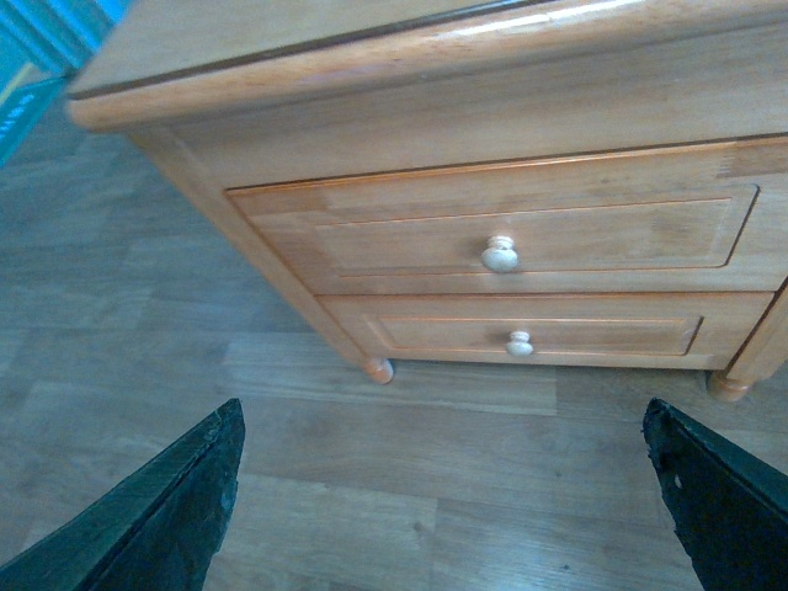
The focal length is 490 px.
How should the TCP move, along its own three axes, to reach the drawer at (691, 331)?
9.5 inches right, 6.2 inches down, 10.5 inches forward
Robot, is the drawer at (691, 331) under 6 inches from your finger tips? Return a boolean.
false
